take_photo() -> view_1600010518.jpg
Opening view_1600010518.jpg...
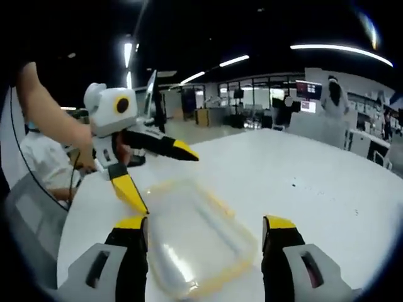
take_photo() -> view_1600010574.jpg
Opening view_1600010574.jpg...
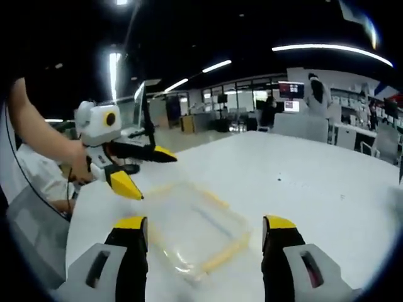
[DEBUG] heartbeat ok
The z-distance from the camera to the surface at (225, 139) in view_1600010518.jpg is 2.4 feet.
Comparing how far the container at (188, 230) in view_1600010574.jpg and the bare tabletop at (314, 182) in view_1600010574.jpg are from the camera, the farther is the bare tabletop.
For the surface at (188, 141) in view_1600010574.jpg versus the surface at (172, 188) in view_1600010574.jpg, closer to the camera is the surface at (172, 188) in view_1600010574.jpg.
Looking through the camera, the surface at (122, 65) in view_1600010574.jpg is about 8.9 feet away.
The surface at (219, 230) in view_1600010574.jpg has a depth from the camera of 0.7 feet.
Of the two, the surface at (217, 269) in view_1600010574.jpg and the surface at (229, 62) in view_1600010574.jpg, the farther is the surface at (229, 62) in view_1600010574.jpg.
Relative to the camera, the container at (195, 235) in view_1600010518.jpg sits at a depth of 0.6 feet.
